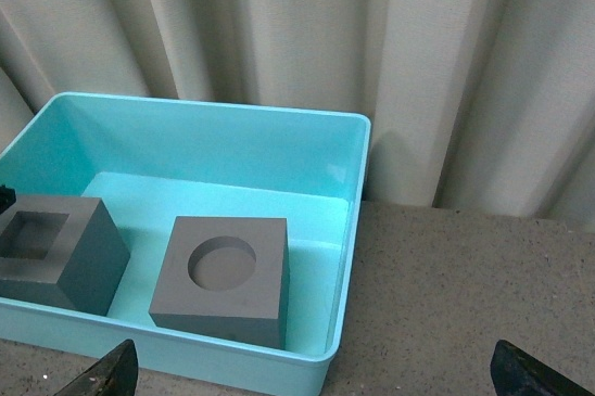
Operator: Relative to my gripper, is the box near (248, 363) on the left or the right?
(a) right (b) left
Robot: b
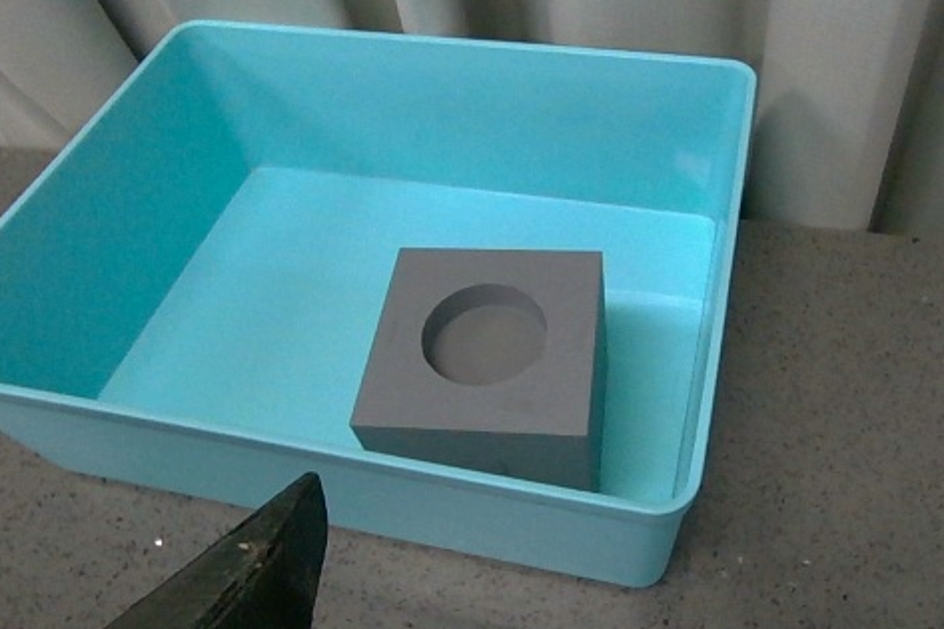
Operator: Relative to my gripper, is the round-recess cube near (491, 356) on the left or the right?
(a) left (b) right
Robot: a
